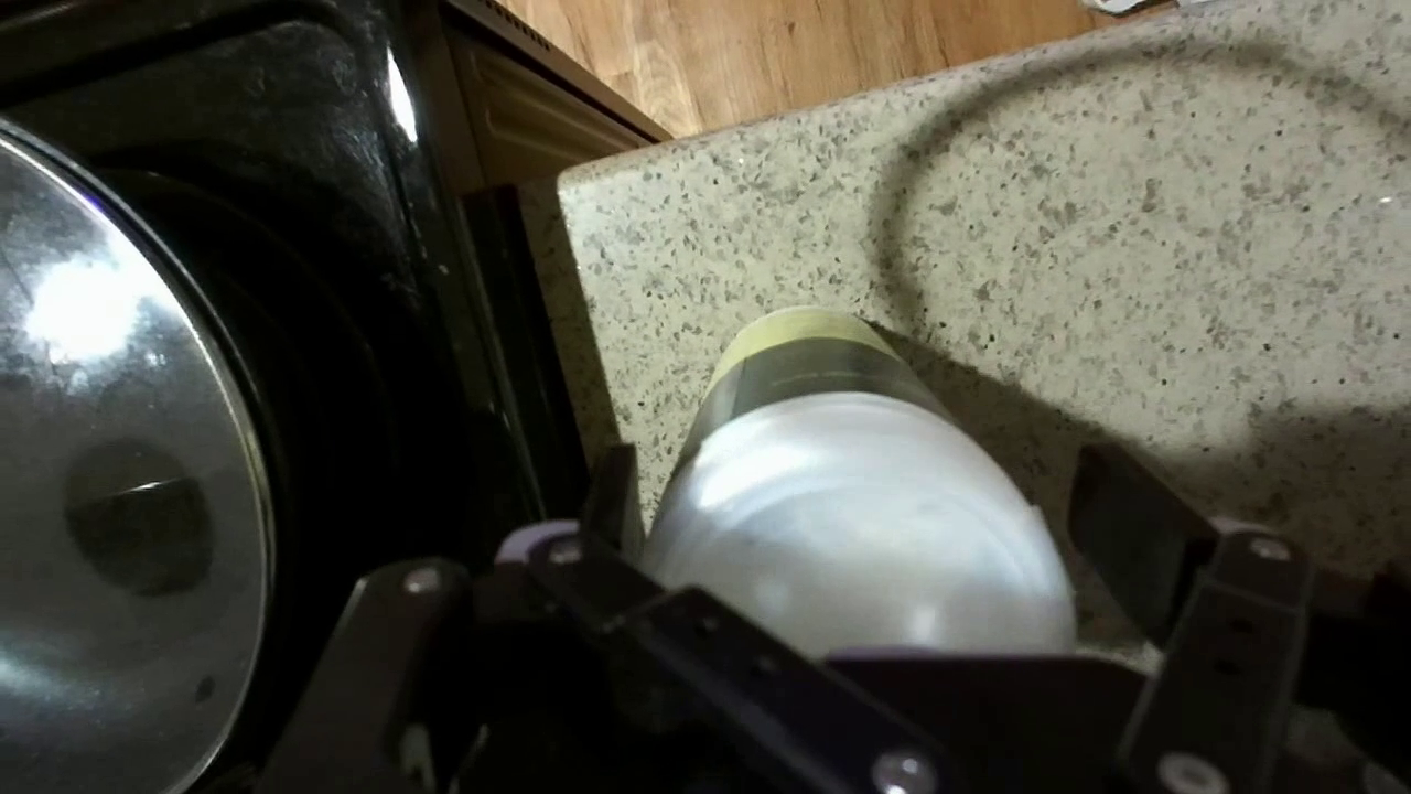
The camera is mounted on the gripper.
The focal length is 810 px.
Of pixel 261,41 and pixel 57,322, pixel 261,41 is lower.
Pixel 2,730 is 3.8 inches above the counter.
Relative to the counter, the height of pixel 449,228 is 2.0 inches.
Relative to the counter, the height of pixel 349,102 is 2.1 inches.
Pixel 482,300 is 1.8 inches above the counter.
